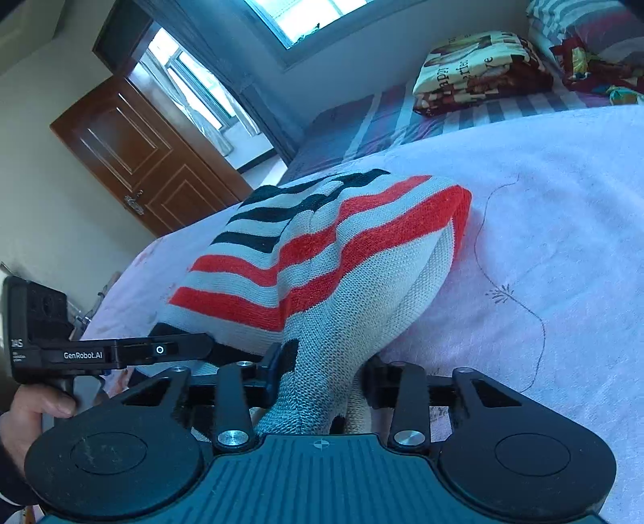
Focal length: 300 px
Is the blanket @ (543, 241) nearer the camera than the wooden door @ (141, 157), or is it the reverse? the blanket
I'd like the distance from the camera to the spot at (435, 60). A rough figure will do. around 90 centimetres
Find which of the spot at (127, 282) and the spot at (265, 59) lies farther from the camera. the spot at (265, 59)
